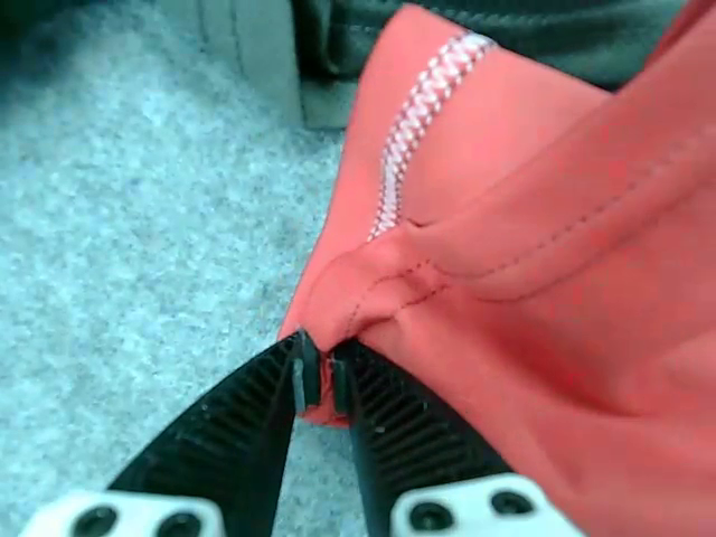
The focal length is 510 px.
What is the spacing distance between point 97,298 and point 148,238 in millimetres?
18

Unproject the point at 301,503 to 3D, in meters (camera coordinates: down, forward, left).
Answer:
(0.061, 0.128, 0.011)

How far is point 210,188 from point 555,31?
79mm

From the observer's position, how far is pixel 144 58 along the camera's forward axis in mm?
107

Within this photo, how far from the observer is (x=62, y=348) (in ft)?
0.387

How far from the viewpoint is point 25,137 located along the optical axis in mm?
109

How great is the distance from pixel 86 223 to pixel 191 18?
4.9cm

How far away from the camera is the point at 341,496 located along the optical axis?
12.8 centimetres

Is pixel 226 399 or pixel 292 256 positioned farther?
pixel 292 256

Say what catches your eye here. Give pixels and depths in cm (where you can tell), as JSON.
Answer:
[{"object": "olive shirt", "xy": [559, 27], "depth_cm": 10.3}, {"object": "red shirt", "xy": [537, 281]}]

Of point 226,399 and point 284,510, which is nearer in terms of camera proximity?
point 226,399

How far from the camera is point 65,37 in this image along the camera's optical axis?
106 millimetres

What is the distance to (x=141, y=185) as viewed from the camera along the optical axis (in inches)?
4.41

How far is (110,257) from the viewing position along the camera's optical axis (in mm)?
115

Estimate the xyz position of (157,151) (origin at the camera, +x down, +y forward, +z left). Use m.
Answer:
(-0.024, 0.111, 0.041)

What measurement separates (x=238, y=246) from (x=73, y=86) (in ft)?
0.157

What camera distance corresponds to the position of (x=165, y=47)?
0.107 meters
